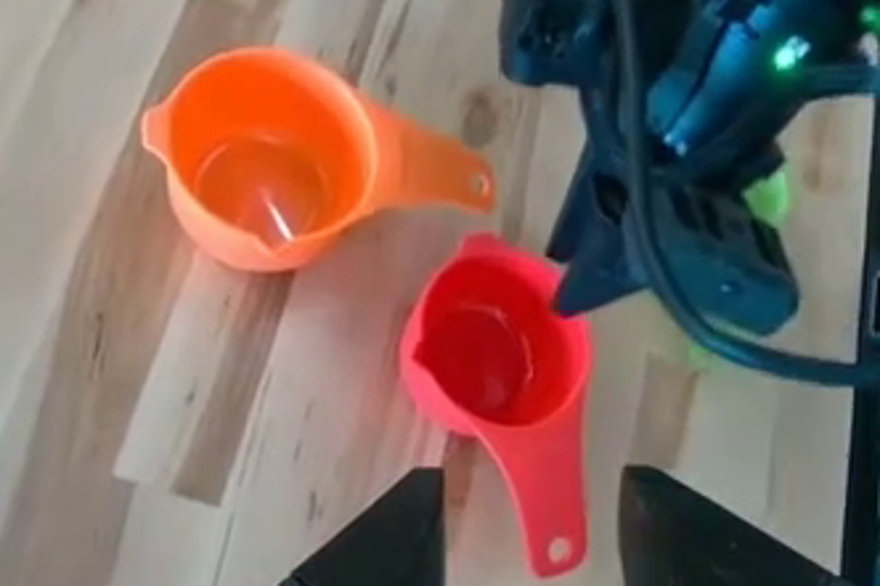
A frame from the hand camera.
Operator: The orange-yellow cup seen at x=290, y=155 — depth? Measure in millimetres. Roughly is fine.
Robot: 399 mm
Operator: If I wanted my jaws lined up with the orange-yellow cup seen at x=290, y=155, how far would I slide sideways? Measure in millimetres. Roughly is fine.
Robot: 92 mm to the left
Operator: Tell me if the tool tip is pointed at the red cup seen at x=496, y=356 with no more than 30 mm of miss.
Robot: no
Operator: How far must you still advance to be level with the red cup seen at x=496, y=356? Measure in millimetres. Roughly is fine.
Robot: 285 mm
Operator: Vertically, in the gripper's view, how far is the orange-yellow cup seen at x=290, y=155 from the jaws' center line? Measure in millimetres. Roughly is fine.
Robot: 9 mm up
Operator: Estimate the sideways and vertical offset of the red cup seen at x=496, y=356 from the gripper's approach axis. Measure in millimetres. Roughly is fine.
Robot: 4 mm to the right, then 81 mm down
